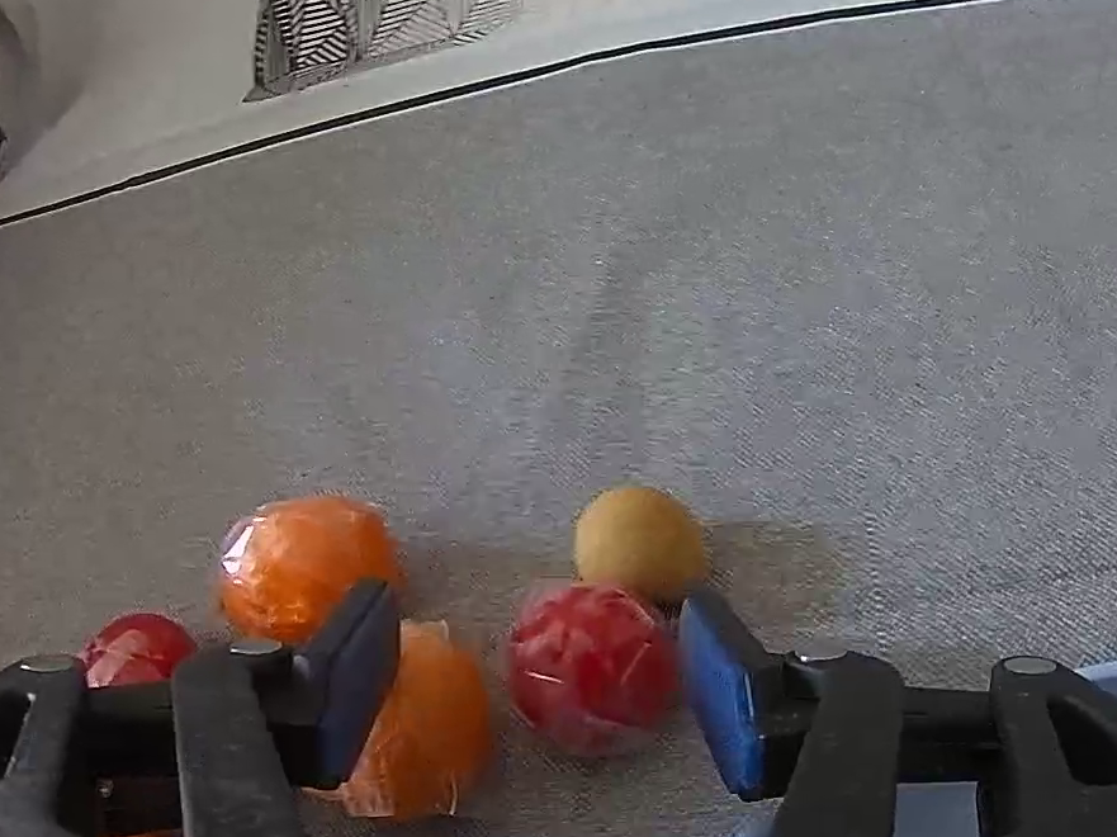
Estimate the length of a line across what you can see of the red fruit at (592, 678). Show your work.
Real size: about 3.2 cm
Edges: (592, 585), (592, 755)
Size in the image = 755 - 585 = 170 px
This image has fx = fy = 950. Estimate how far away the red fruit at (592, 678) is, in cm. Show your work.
Distance = focal length * real size / size in the image = 950 * 3.2 / 170 = 17.9 cm
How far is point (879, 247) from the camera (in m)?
0.228
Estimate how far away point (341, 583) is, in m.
0.194
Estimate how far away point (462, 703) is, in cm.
17.3
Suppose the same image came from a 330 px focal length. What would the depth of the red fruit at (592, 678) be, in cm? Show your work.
Distance = focal length * real size / size in the image = 330 * 3.2 / 170 = 6.2 cm
